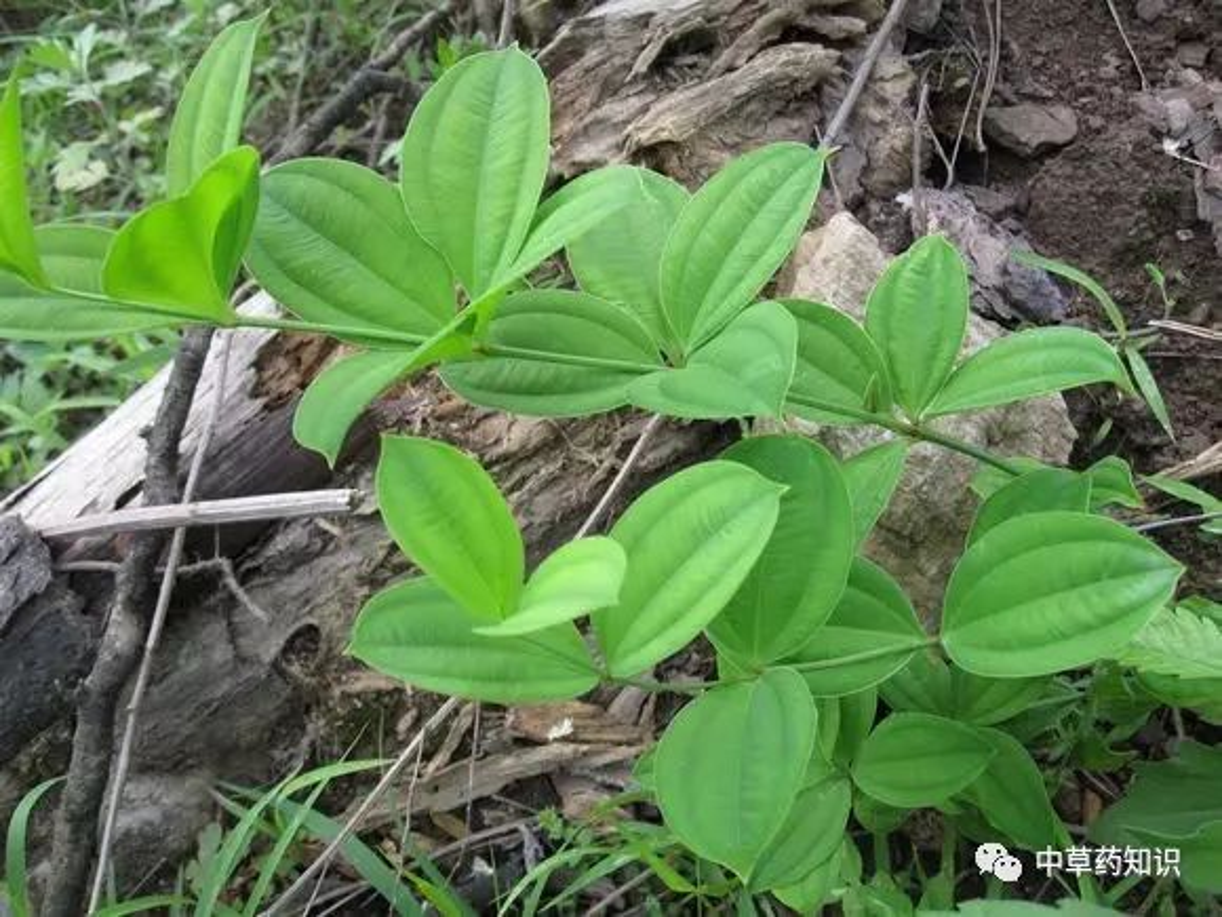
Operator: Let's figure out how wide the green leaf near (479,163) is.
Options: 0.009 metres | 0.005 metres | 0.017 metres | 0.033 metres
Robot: 0.033 metres
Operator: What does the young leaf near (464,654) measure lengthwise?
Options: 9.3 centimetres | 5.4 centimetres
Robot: 5.4 centimetres
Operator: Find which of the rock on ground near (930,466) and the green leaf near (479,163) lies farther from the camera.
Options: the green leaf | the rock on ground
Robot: the rock on ground
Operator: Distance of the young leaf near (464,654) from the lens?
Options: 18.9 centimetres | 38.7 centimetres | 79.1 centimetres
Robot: 38.7 centimetres
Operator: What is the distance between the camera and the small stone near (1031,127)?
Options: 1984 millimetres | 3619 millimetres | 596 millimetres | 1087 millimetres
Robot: 596 millimetres
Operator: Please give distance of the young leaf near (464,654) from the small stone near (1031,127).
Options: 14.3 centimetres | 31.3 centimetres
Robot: 31.3 centimetres
